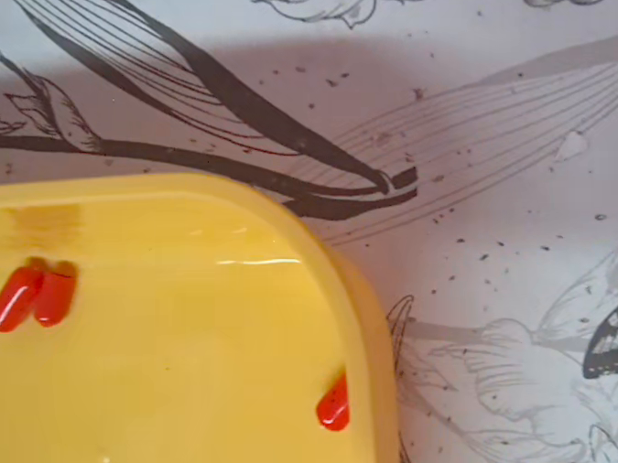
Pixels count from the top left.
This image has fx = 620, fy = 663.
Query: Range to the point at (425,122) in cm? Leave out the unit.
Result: 20.5
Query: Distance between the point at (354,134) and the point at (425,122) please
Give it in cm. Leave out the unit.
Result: 2.5
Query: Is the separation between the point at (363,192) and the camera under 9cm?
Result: No.
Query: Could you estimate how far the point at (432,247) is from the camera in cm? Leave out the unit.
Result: 20.0
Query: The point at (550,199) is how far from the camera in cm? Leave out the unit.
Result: 18.6
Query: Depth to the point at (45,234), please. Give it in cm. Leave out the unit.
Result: 23.9
